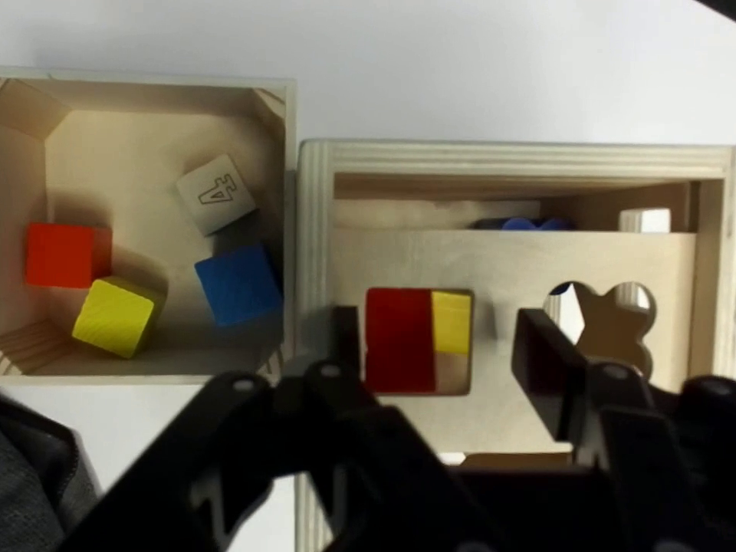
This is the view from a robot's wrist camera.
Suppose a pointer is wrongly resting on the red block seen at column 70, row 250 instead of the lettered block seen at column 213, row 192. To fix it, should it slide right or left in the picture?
right
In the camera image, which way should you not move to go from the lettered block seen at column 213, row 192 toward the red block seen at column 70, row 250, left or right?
right
